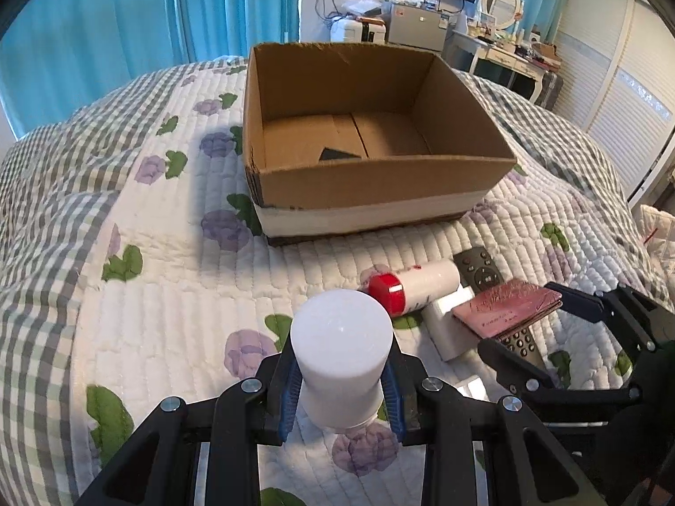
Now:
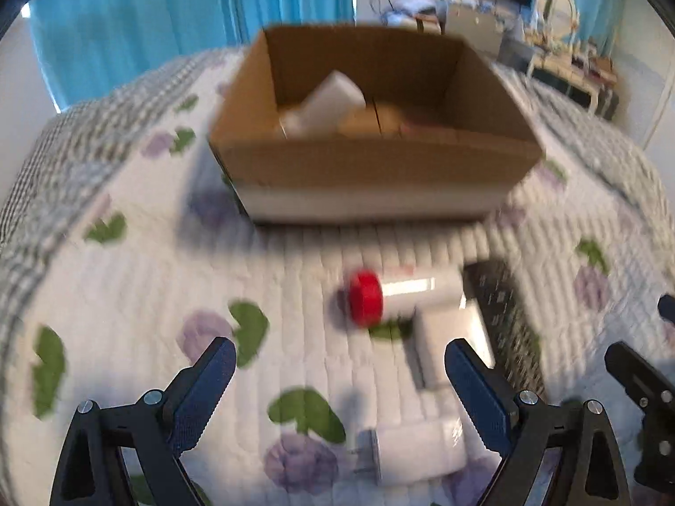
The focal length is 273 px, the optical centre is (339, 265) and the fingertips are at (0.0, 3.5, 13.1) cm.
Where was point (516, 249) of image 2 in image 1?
[493, 239]
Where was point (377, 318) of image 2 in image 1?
[401, 312]
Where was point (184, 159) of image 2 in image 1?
[182, 182]
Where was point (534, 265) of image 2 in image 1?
[508, 250]
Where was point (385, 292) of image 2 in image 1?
[405, 290]
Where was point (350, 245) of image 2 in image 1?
[359, 251]
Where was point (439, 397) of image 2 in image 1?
[454, 368]
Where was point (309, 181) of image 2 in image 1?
[331, 201]
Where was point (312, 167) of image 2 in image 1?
[337, 188]
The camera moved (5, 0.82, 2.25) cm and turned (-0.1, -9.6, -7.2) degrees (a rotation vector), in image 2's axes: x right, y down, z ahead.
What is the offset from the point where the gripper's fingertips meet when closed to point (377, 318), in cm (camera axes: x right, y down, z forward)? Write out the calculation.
In image 1: (401, 312)
Lens distortion: small
Corrected for the turn = (401, 312) rotated by (0.1, 9.6, 7.2) degrees = (444, 325)
Shift in x = 444 - 377 = 67 px
Pixels from centre = 444 - 339 = 105 px
Depth = (focal length * move right - pixels from centre * move ahead) / shift = (273 * 5 - 105 * 2.25) / 67 = (1365 - 236.25) / 67 = 1128.75 / 67 = 16.8 cm
Right of the camera = (x - centre x) * depth / focal length = (377 - 339) * 16.8 / 273 = 2.3 cm
Down from the camera = (y - centre y) * depth / focal length = (318 - 265) * 16.8 / 273 = 3.3 cm
From the fingertips = (right, down, depth) - fingertips = (2.3, 3.3, 16.8) - (0.0, 3.5, 13.1) = (2.3, -0.2, 3.7) cm
Between the fingers? no
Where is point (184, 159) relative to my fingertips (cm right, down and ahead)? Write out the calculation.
In image 1: (182, 182)
Lens distortion: too large to triangulate
Estimated depth ~ 21.7 cm
Right of the camera ~ -14.9 cm
Down from the camera ~ -10.2 cm
From the fingertips = (right, down, depth) - fingertips = (-14.9, -10.2, 21.7) - (0.0, 3.5, 13.1) = (-14.9, -13.7, 8.6) cm
Between the fingers? no
